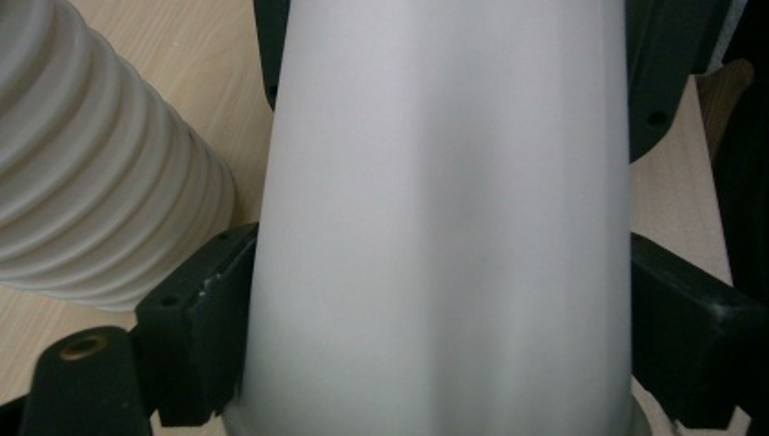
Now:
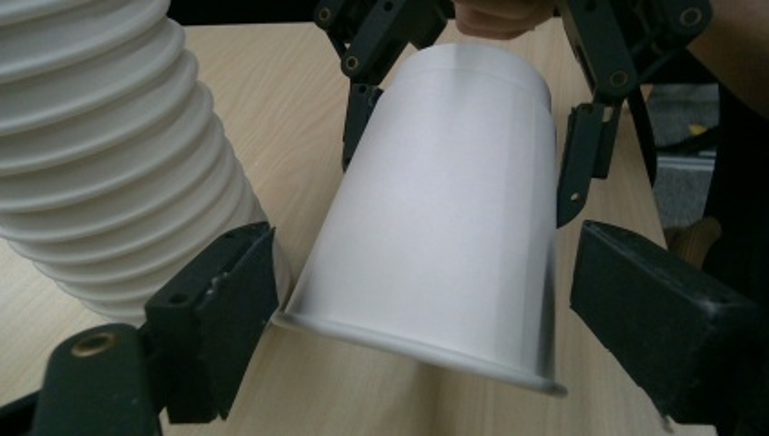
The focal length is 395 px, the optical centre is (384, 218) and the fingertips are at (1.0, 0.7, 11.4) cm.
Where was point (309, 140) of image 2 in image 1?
[238, 5]
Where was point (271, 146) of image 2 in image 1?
[191, 18]
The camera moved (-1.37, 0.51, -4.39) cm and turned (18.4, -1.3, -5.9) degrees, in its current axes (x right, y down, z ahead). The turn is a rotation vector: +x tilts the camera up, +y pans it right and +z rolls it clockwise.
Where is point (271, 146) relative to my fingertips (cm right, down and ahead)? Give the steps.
Match in image 1: (191, 18)
Lens distortion: small
Without the rotation = (191, 18) rotated by (-18.4, 1.3, 5.9) degrees = (234, 145)
Disparity in x = 234 − 271 = -37 px
Pixels from centre = 234 − 384 = -150 px
Depth = (focal length × move right − pixels from centre × move ahead) / disparity = (395 × (-1.37) − (-150) × (-4.39)) / (-37) = (-541.15 − 658.5) / (-37) = -1199.65 / (-37) = 32.4 cm
Right of the camera = (x − centre x) × depth / focal length = (271 − 384) × 32.4 / 395 = -9.3 cm
Down from the camera = (y − centre y) × depth / focal length = (146 − 218) × 32.4 / 395 = -5.9 cm
Offset = (right, down, depth) − fingertips = (-9.3, -5.9, 32.4) − (1.0, 0.7, 11.4) = (-10.3, -6.6, 21.0) cm
Between the fingers? no
